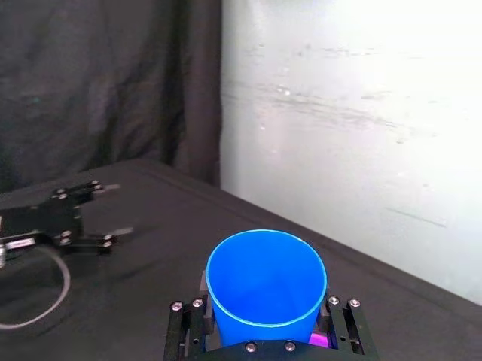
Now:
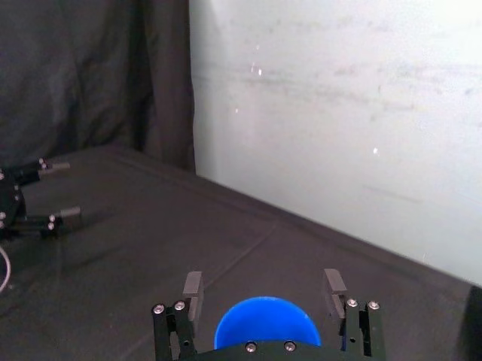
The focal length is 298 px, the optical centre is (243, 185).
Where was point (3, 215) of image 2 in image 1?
[68, 233]
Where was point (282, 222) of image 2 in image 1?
[309, 242]
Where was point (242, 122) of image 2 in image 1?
[267, 139]
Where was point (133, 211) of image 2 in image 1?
[167, 226]
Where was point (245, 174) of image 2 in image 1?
[269, 190]
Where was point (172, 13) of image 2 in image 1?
[206, 36]
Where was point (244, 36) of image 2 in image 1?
[273, 59]
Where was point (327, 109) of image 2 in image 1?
[353, 131]
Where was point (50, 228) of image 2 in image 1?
[106, 245]
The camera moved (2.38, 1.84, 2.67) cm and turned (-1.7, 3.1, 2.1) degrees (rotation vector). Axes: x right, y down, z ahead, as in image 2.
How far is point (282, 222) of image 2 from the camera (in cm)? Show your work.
In image 1: (309, 242)
Lens distortion: small
With the camera's turn undone = (309, 242) rotated by (1.7, -3.1, -2.1) degrees = (294, 230)
Disparity in x = 294 − 282 = 12 px
Pixels from centre = 294 − 243 = 51 px
Depth = (focal length × move right − pixels from centre × move ahead) / disparity = (298 × 2.38 − 51 × 2.67) / 12 = (709.24 − 136.17) / 12 = 573.07 / 12 = 47.8 cm
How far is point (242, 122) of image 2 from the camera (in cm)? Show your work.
In image 1: (267, 139)
Lens distortion: small
With the camera's turn undone = (267, 139) rotated by (1.7, -3.1, -2.1) degrees = (249, 129)
Disparity in x = 249 − 242 = 7 px, too small to triangulate
Estimated depth ≈ 86.3 cm
